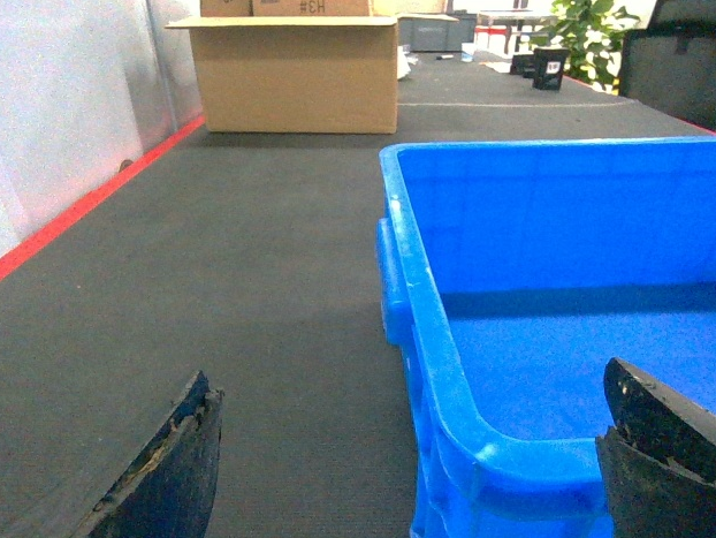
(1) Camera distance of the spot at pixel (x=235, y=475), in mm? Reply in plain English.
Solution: Estimated at 331 millimetres.
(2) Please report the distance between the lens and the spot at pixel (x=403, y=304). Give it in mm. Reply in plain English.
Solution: 238 millimetres from the camera.
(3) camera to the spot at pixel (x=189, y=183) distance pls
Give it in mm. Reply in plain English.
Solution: The spot at pixel (x=189, y=183) sits about 846 millimetres away.
